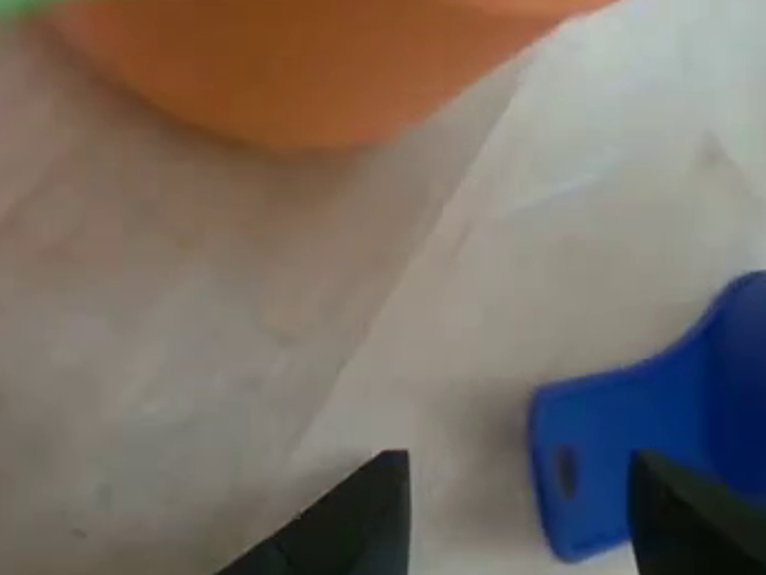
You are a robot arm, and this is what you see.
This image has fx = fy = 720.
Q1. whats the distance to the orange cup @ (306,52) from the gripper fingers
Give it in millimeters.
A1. 66mm.

